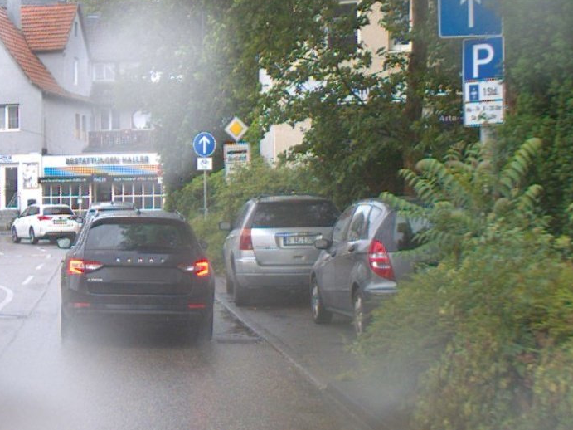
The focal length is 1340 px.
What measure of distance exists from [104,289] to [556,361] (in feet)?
25.3

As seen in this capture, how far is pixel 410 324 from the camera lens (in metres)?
9.96

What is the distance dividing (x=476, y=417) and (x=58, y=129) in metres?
63.5

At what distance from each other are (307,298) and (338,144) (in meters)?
6.08

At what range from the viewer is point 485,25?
12.9m

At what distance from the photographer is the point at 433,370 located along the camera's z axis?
925 centimetres

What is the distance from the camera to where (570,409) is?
6.85m

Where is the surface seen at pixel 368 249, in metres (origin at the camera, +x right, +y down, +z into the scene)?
(0.78, 0.32, 12.98)

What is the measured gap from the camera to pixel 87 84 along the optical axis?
3010 inches

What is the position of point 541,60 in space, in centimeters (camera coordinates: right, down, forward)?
(194, -113, 1054)

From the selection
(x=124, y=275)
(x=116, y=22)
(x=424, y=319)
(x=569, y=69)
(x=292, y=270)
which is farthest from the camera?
(x=116, y=22)

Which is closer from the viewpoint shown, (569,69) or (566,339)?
(566,339)

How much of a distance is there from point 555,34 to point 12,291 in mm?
15269

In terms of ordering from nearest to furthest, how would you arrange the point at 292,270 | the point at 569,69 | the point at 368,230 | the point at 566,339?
the point at 566,339, the point at 569,69, the point at 368,230, the point at 292,270

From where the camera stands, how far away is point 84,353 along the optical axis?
14.0m

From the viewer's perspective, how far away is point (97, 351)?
13971mm

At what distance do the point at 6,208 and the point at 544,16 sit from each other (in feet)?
198

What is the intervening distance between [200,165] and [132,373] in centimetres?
2313

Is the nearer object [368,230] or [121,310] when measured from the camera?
[368,230]

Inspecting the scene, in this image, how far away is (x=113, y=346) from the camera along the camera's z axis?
1459 cm

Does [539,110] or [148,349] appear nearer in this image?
[539,110]

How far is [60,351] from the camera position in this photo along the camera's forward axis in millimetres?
14027

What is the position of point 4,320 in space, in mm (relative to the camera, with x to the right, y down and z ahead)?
(-3743, 1347, 17557)
